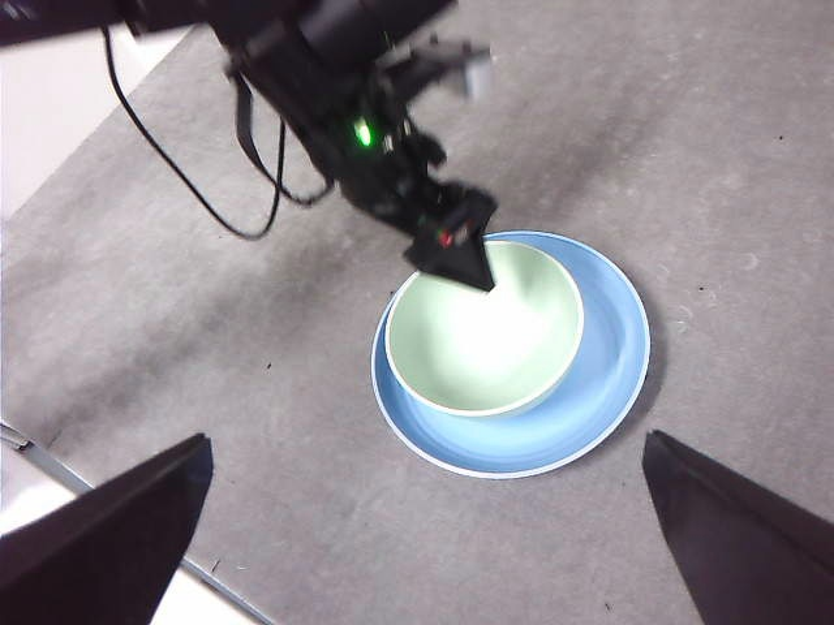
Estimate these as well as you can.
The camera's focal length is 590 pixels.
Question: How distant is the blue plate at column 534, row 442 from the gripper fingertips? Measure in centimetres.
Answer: 28.5

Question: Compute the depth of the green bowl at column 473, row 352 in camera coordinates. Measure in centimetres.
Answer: 44.2

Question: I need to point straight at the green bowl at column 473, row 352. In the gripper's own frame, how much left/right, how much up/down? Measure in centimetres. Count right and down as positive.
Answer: [+3.5, +11.7]

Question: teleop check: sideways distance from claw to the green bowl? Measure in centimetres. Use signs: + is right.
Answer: +3.5

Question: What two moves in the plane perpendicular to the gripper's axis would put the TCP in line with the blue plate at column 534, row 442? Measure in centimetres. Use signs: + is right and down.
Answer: [+7.1, +15.2]

